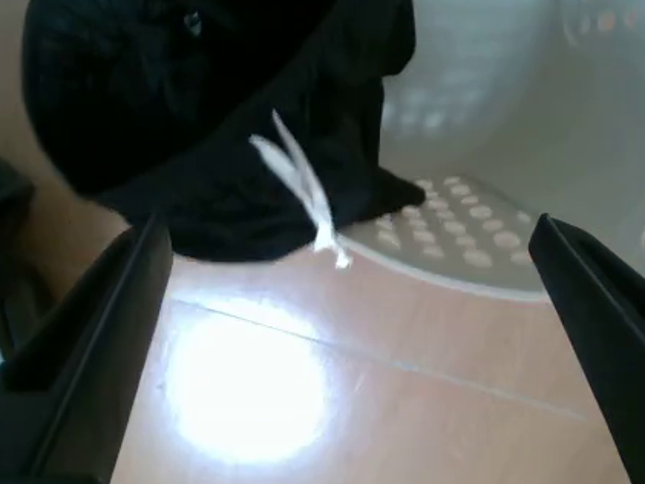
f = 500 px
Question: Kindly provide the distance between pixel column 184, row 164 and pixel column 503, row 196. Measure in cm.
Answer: Roughly 30.5 centimetres.

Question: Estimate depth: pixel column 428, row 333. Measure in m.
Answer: Roughly 0.691 metres.

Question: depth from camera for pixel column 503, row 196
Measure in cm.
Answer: Roughly 45.7 centimetres.

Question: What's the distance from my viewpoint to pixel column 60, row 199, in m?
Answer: Roughly 0.645 metres.

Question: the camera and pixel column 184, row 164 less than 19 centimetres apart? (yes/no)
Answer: No.

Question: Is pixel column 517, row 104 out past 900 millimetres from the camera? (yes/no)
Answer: No.

